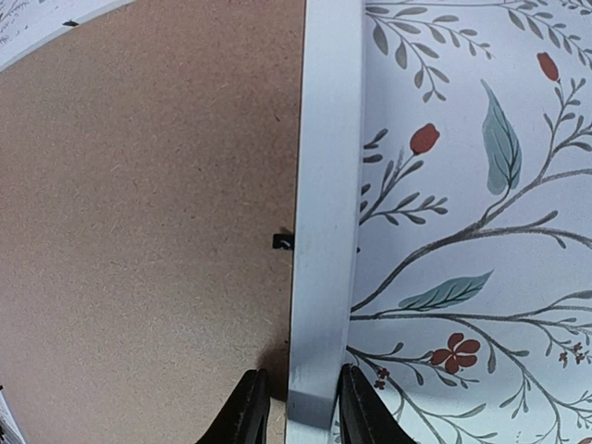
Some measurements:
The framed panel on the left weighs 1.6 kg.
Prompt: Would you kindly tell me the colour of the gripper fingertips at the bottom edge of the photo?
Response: Black

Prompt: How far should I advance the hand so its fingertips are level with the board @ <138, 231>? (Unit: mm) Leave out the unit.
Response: 26

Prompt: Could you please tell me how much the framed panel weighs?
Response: 1.6 kg

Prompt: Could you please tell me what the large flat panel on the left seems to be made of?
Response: Wood fibreboard

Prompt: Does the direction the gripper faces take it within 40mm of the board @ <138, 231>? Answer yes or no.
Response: no

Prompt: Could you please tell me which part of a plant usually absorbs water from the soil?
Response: The roots

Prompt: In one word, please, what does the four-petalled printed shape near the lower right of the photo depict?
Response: Flower

